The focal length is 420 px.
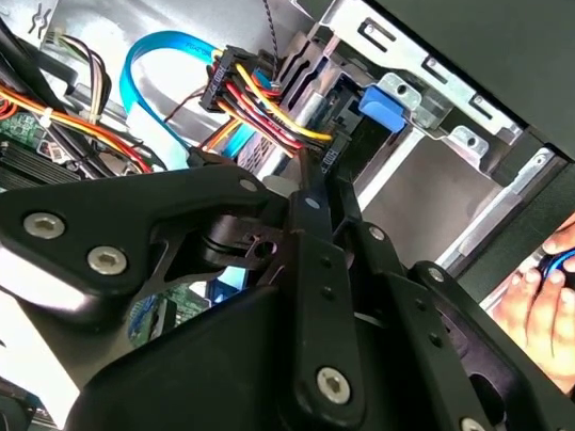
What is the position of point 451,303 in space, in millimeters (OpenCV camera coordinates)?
(42, 23, 108)

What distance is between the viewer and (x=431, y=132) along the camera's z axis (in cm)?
16.1

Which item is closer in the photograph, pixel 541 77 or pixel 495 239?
pixel 541 77

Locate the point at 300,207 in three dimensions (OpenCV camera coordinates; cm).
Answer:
(0.3, -0.2, 11.5)

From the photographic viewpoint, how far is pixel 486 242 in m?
0.168

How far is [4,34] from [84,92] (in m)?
0.120

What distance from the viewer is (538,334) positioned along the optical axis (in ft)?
1.268

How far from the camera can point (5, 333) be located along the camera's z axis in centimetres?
7.1

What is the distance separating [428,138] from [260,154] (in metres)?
0.124

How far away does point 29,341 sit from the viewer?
0.068 metres

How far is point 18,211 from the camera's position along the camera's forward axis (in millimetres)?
70

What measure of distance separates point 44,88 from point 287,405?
20.2 cm

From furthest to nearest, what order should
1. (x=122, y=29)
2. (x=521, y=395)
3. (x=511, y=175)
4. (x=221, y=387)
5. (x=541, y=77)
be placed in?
(x=122, y=29)
(x=511, y=175)
(x=541, y=77)
(x=521, y=395)
(x=221, y=387)

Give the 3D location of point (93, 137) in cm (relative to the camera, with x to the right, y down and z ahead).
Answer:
(-9.7, -3.9, 21.0)

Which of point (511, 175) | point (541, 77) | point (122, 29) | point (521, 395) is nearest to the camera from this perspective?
point (521, 395)

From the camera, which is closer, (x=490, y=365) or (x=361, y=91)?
(x=490, y=365)

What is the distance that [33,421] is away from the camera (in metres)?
0.347

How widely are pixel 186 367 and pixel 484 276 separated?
0.145 metres

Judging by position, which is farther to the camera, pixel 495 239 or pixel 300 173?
pixel 495 239

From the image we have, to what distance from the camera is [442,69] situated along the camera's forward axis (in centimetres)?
13.6

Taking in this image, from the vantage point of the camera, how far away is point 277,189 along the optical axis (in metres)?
0.132

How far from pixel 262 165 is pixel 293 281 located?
4.00 inches

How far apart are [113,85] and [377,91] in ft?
0.704
